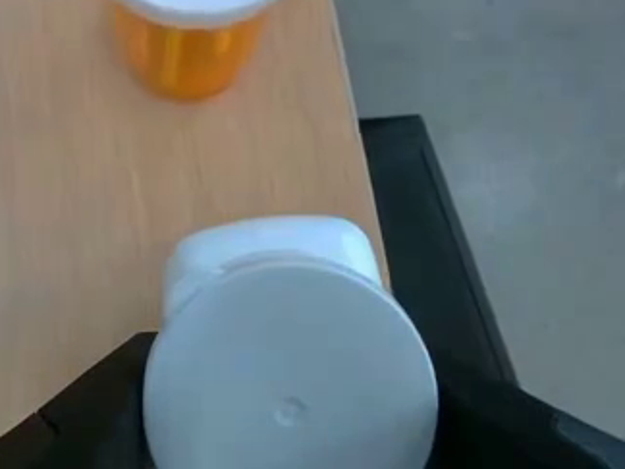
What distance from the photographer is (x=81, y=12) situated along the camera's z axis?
16.9 cm

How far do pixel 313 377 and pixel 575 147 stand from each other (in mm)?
1390

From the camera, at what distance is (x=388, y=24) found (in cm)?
127.9

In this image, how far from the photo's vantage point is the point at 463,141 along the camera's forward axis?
4.257ft

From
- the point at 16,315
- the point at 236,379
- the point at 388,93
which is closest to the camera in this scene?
the point at 236,379

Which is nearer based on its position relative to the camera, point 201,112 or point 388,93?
point 201,112

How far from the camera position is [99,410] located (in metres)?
0.072

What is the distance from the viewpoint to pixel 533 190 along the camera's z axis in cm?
132.4

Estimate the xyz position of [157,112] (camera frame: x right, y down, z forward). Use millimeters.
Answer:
(-43, -34, 172)

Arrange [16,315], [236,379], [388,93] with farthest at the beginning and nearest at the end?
[388,93] > [16,315] > [236,379]

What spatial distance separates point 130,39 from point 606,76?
1.415 metres

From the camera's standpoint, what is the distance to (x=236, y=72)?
0.557 feet

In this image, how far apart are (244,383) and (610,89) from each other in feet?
4.832

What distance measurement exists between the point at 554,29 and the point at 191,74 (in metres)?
1.367

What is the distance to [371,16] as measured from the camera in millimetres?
1271

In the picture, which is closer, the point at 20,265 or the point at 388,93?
the point at 20,265

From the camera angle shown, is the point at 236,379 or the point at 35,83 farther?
the point at 35,83

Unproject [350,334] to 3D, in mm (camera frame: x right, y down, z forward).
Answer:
(5, 13, 82)

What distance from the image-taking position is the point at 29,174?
162 millimetres

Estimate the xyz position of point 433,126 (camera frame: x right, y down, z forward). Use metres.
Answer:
(0.230, -0.210, 1.285)

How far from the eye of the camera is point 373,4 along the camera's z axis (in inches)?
50.17

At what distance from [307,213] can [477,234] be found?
115.1 centimetres
